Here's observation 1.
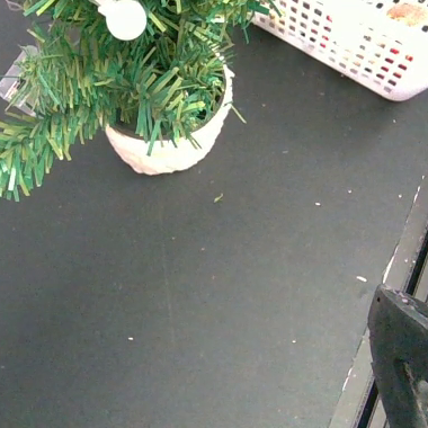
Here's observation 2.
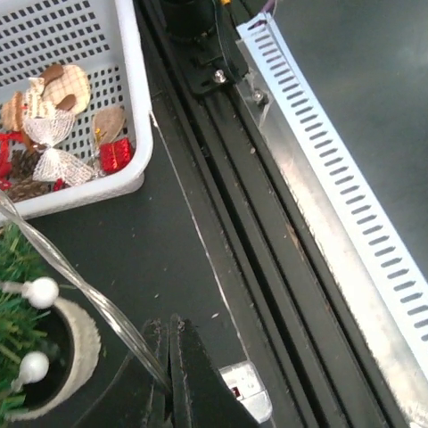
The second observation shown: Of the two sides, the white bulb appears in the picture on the left.
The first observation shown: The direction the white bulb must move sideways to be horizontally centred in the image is right.
